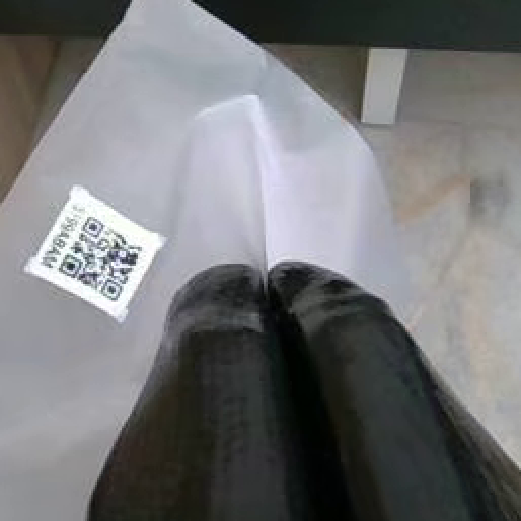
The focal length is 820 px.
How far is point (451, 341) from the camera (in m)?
0.793
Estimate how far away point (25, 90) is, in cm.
91.7
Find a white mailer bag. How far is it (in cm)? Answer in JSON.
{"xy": [45, 402], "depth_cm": 11.6}
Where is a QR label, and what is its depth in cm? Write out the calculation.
Pixel: (94, 252)
Opposite edges: (51, 229), (143, 277)
Size in the image = sqrt((143 - 51)^2 + (277 - 229)^2) = 104 px
Physical size ≈ 1.5 cm
Depth = focal length * physical size / size in the image = 820 * 1.5 / 104 = 11.8 cm
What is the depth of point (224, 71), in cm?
14.0
